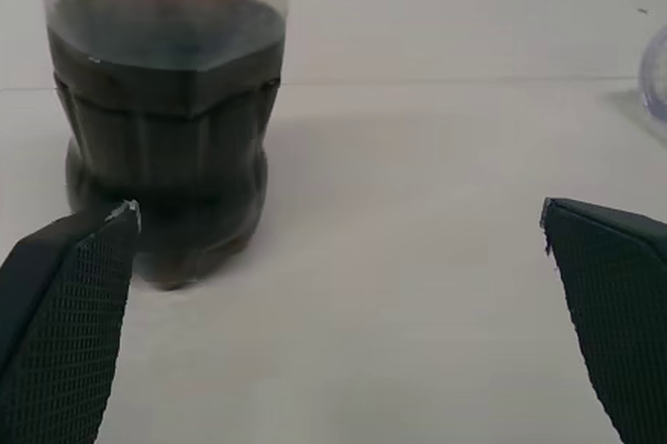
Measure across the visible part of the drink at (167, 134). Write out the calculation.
Physical size ≈ 5.2 cm
Opposite edges: (72, 125), (262, 144)
Apparent size = sqrt((262 - 72)^2 + (144 - 125)^2) = 191 px
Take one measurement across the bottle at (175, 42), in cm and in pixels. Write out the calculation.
Physical size ≈ 5.9 cm
Opposite edges: (50, 42), (284, 42)
Apparent size = 284 - 50 = 234 px
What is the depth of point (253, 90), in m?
0.159
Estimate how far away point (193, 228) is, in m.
0.169
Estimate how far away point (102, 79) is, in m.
0.141
